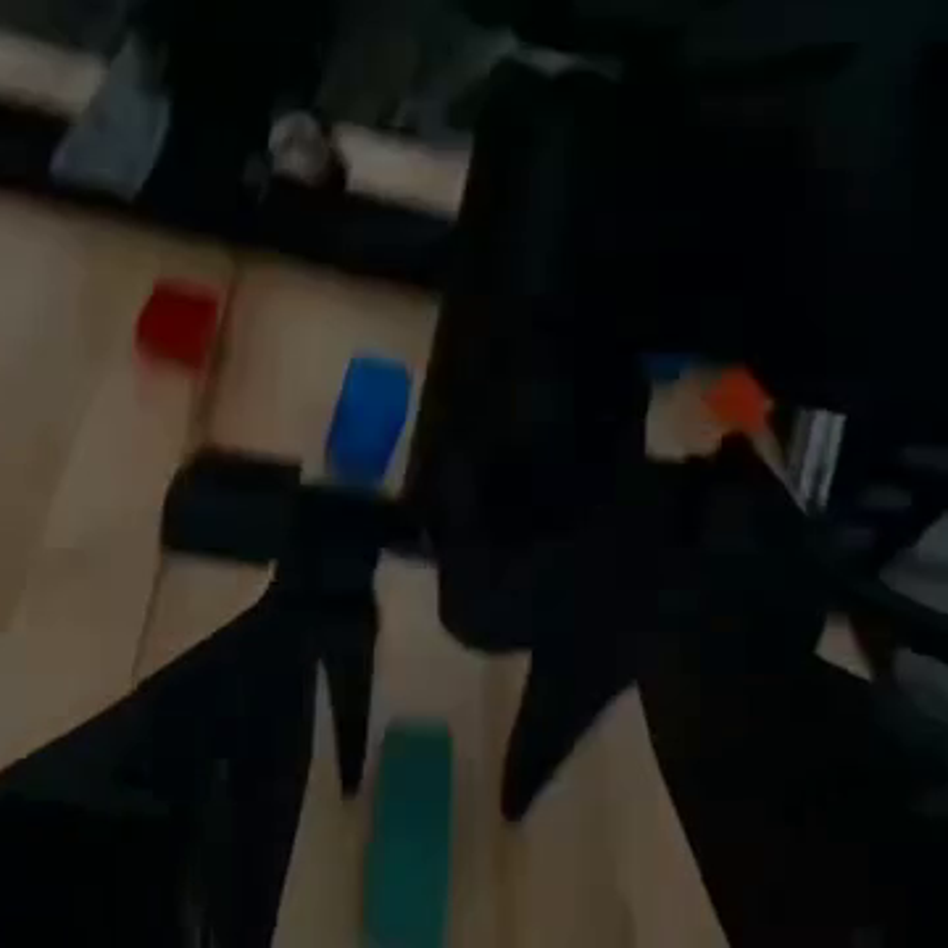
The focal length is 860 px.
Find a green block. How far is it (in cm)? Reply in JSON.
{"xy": [409, 857], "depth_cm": 27.3}
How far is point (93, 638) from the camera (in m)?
0.309
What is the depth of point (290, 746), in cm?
8.9
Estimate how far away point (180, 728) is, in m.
0.067
